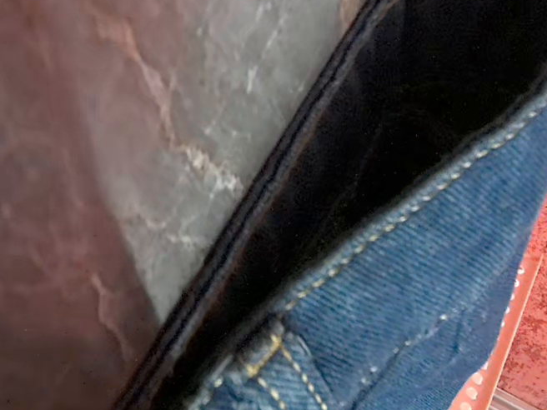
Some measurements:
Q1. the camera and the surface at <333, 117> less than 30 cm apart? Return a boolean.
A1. true

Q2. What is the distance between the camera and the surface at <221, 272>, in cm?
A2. approximately 10.5 cm

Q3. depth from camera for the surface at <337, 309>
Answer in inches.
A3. approximately 4.2 in

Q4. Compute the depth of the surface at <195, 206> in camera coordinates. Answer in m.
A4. approximately 0.096 m

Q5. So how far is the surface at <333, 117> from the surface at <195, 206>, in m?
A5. approximately 0.044 m

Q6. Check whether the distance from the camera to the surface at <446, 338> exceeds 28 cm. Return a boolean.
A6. false

